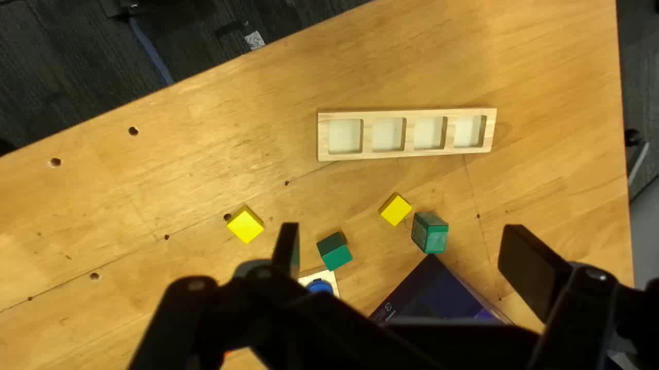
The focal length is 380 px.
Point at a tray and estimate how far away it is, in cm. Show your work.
Position in the image: (323, 136)
Endpoints: (406, 110), (408, 157)
Size in the image = sqrt((408 - 406)**2 + (157 - 110)**2) = 47 px
Real size ~ 5.4 cm
Distance = focal length * real size / size in the image = 380 * 5.4 / 47 = 43.7 cm
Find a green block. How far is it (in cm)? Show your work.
Position in the image: (430, 234)
Endpoints: (427, 254), (432, 211)
Size in the image = sqrt((432 - 427)**2 + (254 - 211)**2) = 43 px
Real size ~ 5.4 cm
Distance = focal length * real size / size in the image = 380 * 5.4 / 43 = 47.7 cm
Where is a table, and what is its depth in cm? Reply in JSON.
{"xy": [540, 174], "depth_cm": 49.8}
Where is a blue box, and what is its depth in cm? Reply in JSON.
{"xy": [437, 293], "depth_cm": 44.8}
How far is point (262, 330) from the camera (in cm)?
11.6
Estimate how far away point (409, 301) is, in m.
0.472
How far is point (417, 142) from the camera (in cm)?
44.2
